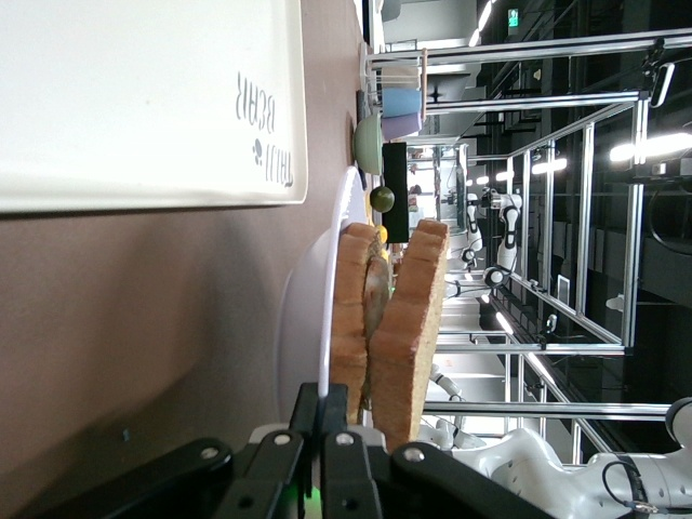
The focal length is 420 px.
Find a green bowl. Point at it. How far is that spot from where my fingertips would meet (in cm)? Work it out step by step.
Where the fingertips would meet: pixel (323, 422), depth ≈ 16.4 cm
Green bowl: pixel (369, 130), depth ≈ 88.4 cm
Ahead = object depth - fingertip depth = 88.4 - 16.4 = 72.0 cm
Right of the fingertips ≈ 5.2 cm
Down from the fingertips ≈ -34.5 cm
Distance = √(ahead² + right² + down²) = √(72.0² + 5.2² + (-34.5)²) = 80.0 cm
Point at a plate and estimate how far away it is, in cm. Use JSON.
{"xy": [304, 330], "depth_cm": 16.9}
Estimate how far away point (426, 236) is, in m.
0.222
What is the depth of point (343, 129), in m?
0.772
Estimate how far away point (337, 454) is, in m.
0.112
